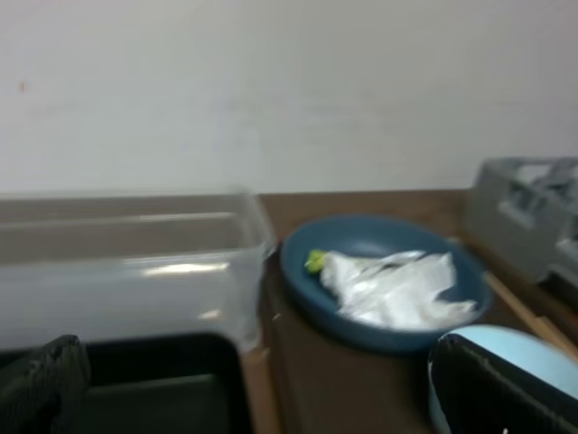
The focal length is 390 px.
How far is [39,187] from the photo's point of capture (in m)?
0.553

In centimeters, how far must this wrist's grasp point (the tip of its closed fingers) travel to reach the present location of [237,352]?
20.8

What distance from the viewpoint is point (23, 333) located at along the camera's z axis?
28.6cm

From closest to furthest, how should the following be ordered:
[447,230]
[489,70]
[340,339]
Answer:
[340,339] < [447,230] < [489,70]

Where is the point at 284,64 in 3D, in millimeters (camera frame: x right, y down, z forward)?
(-7, -217, 559)

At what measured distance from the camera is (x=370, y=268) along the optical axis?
0.421 meters

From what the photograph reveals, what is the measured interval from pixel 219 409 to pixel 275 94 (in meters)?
0.434

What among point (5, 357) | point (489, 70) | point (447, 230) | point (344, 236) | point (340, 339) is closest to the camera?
point (5, 357)

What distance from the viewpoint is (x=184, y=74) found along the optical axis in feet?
1.745

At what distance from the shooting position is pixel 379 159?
67.1 cm

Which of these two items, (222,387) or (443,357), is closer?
(443,357)

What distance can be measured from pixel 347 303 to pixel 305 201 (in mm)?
275

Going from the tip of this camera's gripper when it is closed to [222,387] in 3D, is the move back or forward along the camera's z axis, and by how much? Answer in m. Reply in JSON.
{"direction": "forward", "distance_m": 0.212}

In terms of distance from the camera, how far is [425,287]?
0.407 meters

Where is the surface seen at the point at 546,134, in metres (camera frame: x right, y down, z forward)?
(0.454, -0.146, 0.726)

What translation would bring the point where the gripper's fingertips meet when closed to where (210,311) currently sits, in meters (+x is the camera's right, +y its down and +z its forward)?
(-0.058, 0.046, 0.231)

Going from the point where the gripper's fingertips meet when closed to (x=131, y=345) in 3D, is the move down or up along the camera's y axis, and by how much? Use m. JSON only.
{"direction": "down", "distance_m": 0.063}

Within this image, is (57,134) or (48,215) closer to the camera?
(48,215)

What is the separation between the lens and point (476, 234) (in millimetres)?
578

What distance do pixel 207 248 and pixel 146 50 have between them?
11.30 inches

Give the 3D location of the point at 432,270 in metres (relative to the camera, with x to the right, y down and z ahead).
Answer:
(0.149, 0.056, 0.418)

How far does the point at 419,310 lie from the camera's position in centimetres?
38.8

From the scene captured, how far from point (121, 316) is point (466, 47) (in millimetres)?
611

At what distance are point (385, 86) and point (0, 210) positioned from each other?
53.4 centimetres

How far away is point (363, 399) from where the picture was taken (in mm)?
313

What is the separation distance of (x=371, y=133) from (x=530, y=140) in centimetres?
30.4

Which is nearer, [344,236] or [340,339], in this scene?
[340,339]
